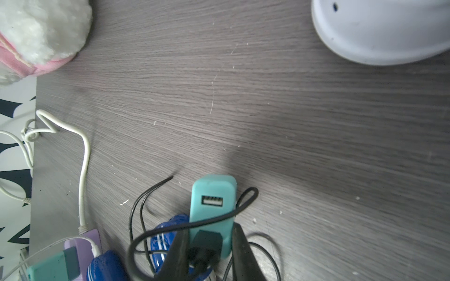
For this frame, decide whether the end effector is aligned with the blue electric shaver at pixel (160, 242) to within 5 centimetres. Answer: Nope.
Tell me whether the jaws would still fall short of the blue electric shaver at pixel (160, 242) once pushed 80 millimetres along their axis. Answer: Nope.
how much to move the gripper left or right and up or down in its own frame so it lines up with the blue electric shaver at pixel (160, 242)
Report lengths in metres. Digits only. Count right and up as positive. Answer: [-0.056, -0.063]
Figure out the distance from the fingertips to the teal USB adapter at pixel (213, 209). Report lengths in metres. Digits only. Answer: 0.015
